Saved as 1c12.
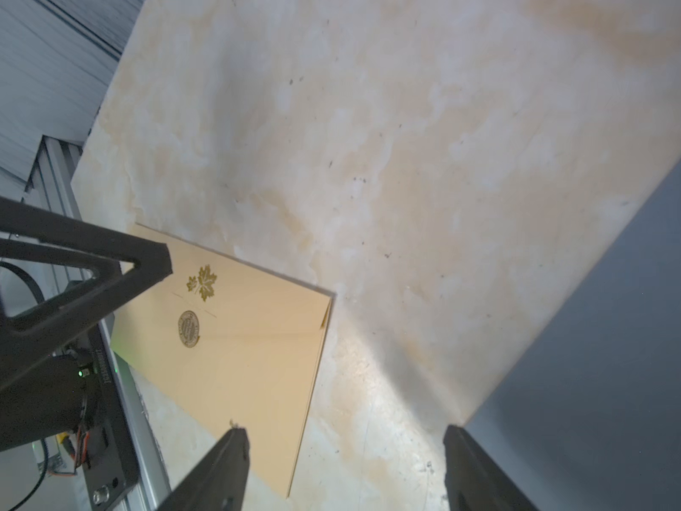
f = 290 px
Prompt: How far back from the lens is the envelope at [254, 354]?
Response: The depth is 17.4 cm.

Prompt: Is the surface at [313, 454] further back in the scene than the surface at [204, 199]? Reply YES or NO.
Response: NO.

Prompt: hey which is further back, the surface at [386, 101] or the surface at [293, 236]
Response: The surface at [293, 236] sits farther back.

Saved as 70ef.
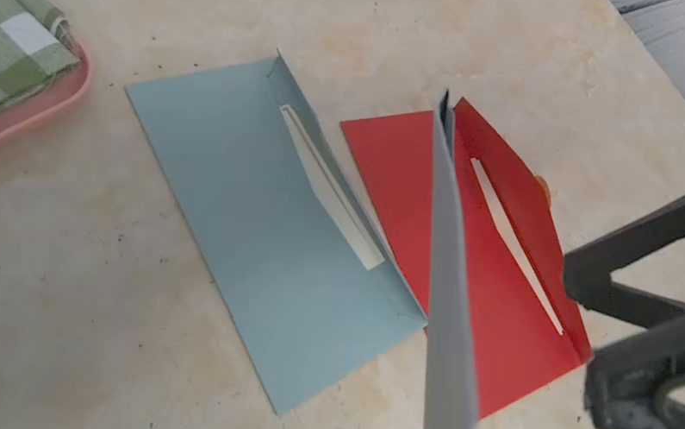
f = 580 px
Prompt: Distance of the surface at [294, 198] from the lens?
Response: It's 39.6 cm away.

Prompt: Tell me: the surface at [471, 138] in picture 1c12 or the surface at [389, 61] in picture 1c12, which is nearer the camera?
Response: It looks like the surface at [471, 138] in picture 1c12 is nearer.

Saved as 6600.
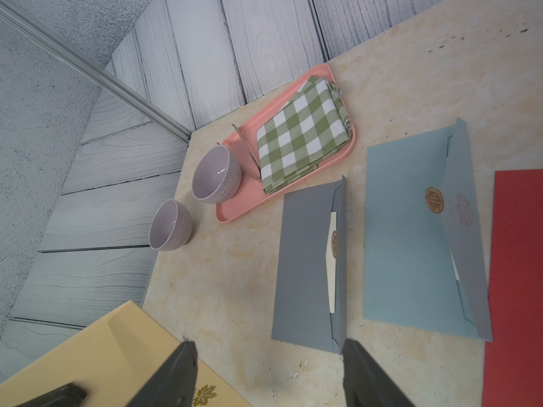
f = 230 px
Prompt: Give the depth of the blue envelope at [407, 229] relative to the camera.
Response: Maybe 27.0 cm.

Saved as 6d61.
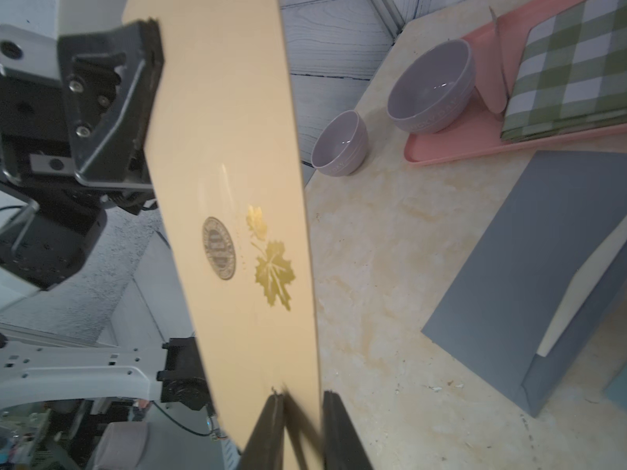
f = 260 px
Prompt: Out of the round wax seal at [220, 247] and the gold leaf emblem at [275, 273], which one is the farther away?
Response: The more distant is the round wax seal.

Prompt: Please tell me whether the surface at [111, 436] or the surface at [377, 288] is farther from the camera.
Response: The surface at [111, 436] is the farther one.

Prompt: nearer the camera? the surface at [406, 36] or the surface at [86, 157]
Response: The closer one is the surface at [86, 157].

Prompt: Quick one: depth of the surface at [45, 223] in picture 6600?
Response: 52.7 cm from the camera.

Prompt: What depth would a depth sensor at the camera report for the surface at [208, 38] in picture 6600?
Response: Looks like 50.5 cm.

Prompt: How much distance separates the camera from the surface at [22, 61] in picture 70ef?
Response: The depth is 35.9 cm.

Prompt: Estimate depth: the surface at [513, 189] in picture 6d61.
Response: The depth is 28.8 cm.

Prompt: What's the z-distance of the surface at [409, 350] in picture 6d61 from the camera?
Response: It's about 29.0 cm away.

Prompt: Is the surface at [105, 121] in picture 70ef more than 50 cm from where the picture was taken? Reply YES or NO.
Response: NO.

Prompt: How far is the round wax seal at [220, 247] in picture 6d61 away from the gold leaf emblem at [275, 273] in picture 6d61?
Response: Somewhere around 3.7 cm.

